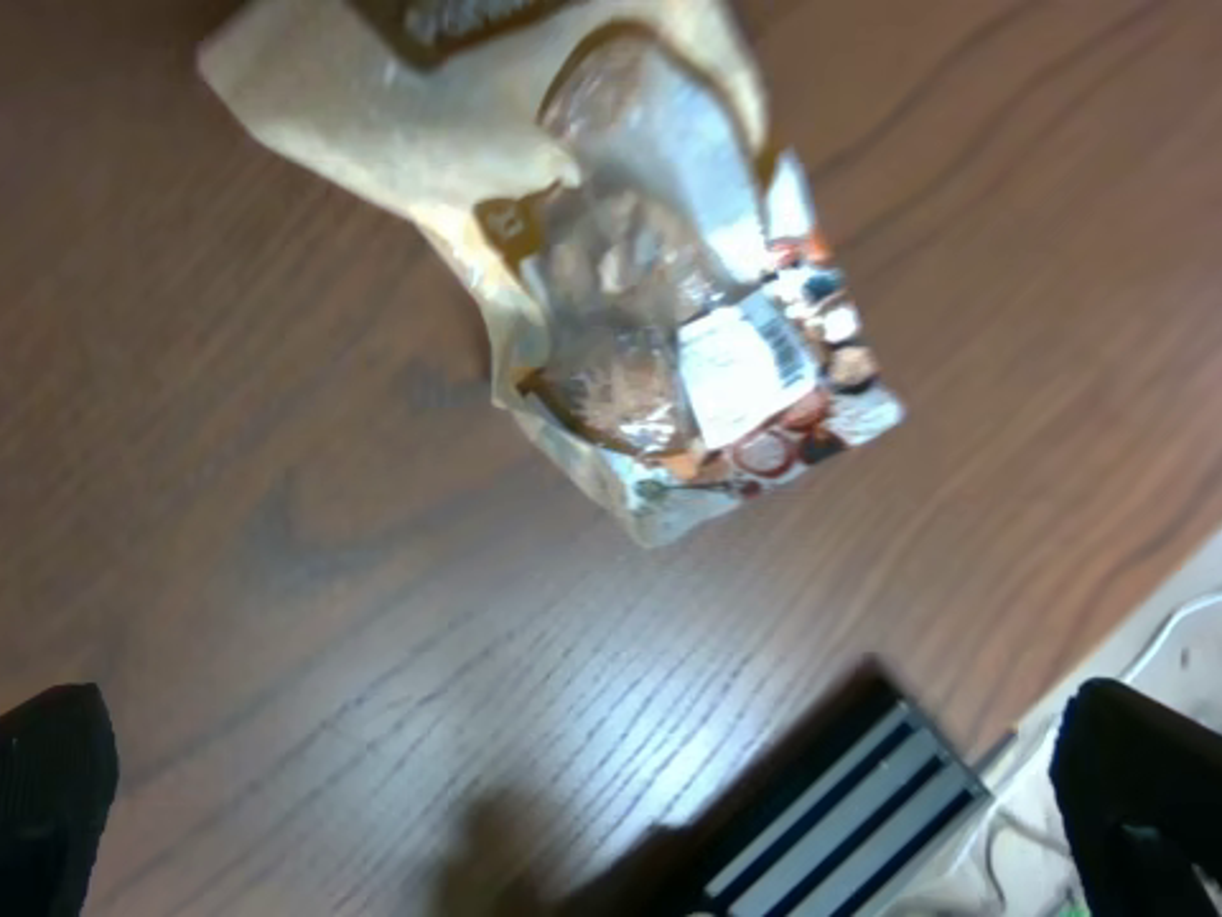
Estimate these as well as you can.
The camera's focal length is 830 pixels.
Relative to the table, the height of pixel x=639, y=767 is 0 centimeters.
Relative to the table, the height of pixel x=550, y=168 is 4 centimeters.
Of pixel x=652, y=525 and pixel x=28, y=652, pixel x=28, y=652 is lower.
